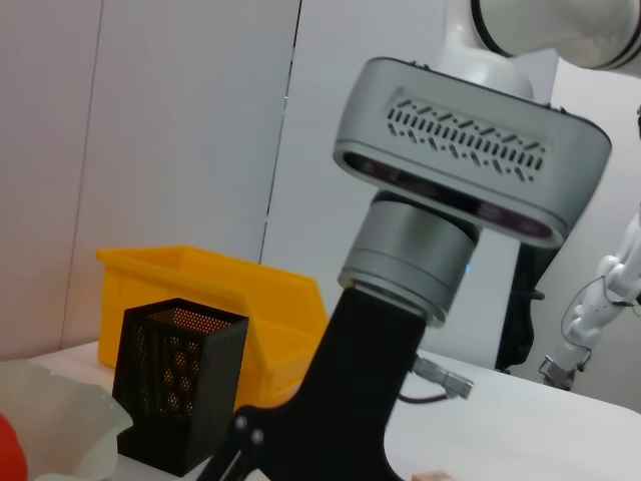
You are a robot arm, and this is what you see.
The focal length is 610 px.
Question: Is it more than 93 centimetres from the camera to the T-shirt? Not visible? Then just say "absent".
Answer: absent

Question: Find the pen holder and give the pixel. Not visible? Then just say "absent".
Answer: x=178, y=397

Question: 100 centimetres: is the point at x=455, y=453 farther than that from the camera?
Answer: nope

Question: So how far away from us is the point at x=283, y=339 in this picture? Roughly is fine.
Answer: 67 centimetres.

